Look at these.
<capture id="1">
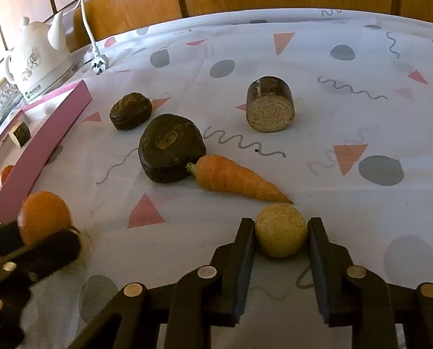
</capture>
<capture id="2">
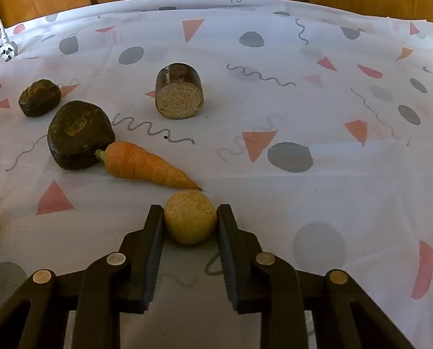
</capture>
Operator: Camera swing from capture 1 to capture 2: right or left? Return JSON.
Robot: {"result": "right"}
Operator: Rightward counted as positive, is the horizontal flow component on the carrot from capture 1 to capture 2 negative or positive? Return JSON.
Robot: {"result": "negative"}
